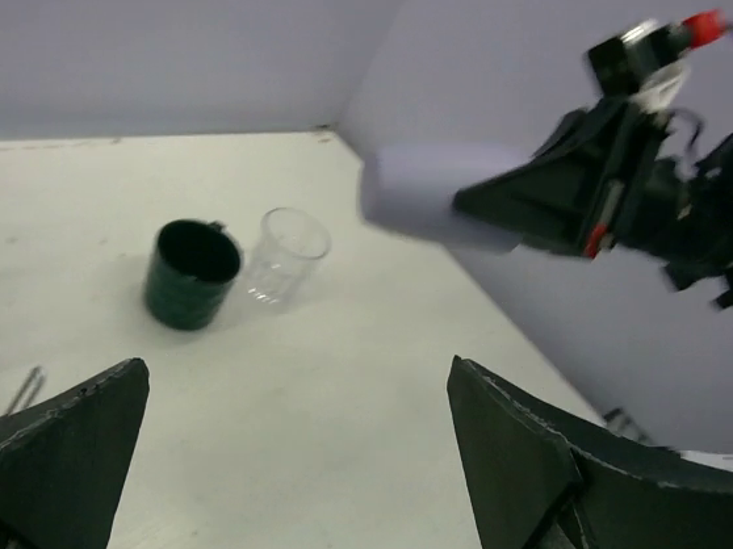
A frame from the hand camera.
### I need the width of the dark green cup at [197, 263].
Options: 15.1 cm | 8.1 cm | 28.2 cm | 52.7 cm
8.1 cm

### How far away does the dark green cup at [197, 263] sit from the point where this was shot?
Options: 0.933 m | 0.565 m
0.565 m

